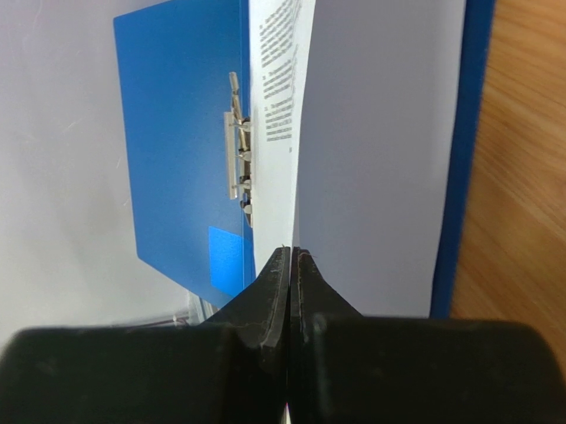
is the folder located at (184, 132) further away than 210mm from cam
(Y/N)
Y
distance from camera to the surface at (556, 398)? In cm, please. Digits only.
3
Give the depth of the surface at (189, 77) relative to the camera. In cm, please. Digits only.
38
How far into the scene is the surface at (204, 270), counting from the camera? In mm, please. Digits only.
430
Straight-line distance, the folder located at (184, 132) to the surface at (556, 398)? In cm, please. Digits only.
41
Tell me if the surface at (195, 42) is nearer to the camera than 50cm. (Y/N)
Y
